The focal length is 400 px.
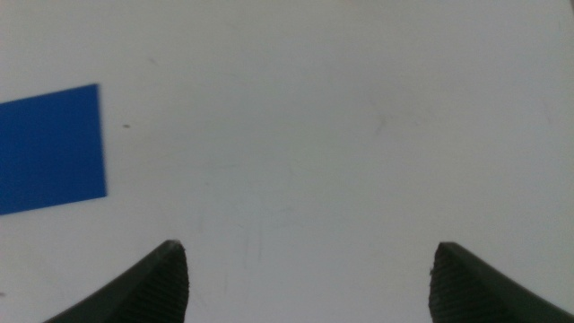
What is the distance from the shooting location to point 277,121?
32.8 centimetres

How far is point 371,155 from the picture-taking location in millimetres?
312

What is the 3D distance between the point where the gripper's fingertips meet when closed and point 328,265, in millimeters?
193

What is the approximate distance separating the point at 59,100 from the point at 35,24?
0.275 feet

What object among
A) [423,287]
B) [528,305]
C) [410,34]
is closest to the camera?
[528,305]

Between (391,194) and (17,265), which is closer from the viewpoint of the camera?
(391,194)

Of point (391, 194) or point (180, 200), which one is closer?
point (391, 194)

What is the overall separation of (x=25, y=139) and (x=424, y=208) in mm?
342

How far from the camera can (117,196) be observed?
0.34 metres

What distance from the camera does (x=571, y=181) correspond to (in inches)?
11.32

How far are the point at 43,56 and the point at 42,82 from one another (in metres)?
0.03

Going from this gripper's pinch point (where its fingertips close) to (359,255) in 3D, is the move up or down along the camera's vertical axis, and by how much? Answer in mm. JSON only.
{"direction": "down", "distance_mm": 36}

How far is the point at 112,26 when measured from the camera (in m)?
0.37

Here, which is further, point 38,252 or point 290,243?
point 38,252

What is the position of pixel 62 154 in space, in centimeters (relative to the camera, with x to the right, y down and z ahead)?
(-18.9, -0.8, 35.3)

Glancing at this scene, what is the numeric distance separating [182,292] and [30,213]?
30.1cm

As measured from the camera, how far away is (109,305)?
0.08 meters

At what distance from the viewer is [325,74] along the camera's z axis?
1.077ft

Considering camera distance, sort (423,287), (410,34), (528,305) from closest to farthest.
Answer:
(528,305)
(423,287)
(410,34)

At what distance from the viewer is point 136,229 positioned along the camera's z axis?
331 mm

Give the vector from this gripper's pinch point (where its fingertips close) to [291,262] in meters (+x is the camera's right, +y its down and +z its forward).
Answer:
(0.001, 0.043, 0.190)

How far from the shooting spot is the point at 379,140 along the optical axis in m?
0.31

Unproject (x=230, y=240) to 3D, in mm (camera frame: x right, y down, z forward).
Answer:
(-39, 61, 318)

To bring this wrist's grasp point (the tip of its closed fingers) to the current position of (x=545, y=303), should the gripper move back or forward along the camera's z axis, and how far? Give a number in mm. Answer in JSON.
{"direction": "back", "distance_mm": 35}

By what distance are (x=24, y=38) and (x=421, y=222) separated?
0.39m

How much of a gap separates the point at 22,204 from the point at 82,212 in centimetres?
5.8

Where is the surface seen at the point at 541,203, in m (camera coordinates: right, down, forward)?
(0.185, 0.028, 0.289)
